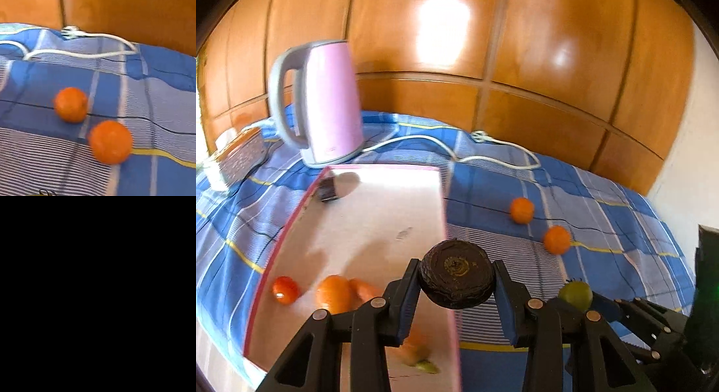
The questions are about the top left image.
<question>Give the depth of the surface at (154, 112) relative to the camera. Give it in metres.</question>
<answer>0.28m.</answer>
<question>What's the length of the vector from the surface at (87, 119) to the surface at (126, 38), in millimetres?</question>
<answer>296mm.</answer>
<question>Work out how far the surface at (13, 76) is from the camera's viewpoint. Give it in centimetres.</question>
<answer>31cm.</answer>
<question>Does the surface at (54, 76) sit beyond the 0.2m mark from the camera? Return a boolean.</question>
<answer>True</answer>
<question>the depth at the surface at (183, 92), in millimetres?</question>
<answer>331mm.</answer>
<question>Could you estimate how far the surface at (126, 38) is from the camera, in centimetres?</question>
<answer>49cm.</answer>
